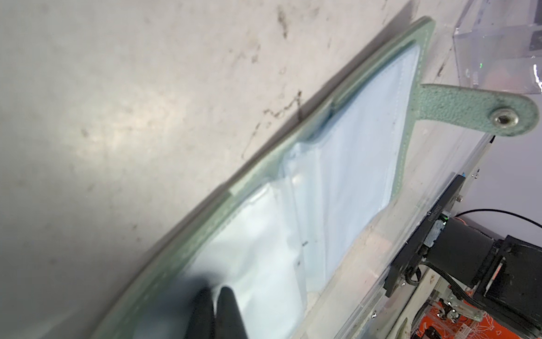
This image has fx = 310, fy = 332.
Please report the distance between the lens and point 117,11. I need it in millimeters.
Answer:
38 mm or so.
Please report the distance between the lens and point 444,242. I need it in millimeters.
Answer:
465 mm or so.
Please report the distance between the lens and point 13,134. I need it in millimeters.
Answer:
34 mm or so.
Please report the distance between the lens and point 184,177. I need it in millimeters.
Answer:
61 mm or so.
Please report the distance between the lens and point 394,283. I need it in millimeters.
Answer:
428 mm or so.
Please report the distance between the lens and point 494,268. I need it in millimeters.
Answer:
432 mm or so.
